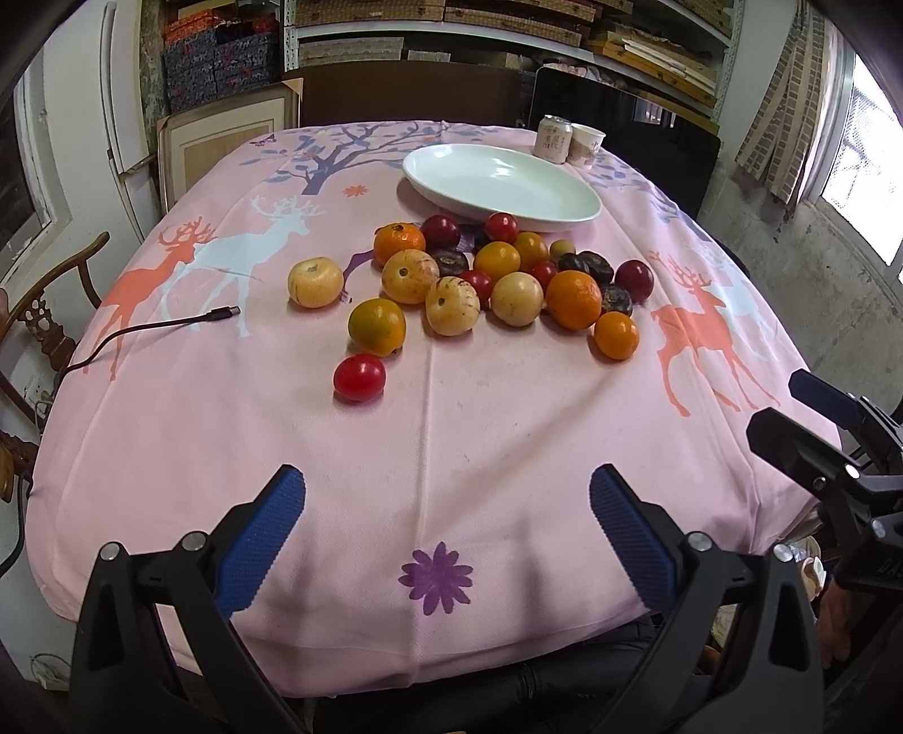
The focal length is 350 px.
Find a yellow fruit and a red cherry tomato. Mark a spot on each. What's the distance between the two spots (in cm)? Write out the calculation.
Yellow fruit: at (315, 281), depth ≈ 23.4 cm
Red cherry tomato: at (359, 378), depth ≈ 19.4 cm
Difference across the image ≈ 8.3 cm
Depth difference = 23.4 - 19.4 = 4.0 cm
Total distance = √(difference across the image² + depth difference²) = √(8.3² + 4.0²) = 9.2 cm
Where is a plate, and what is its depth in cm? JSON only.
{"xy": [474, 182], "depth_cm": 42.0}
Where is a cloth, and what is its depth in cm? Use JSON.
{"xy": [446, 546], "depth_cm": 15.4}
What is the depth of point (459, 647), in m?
0.122
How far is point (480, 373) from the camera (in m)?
0.231
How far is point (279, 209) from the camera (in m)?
0.345
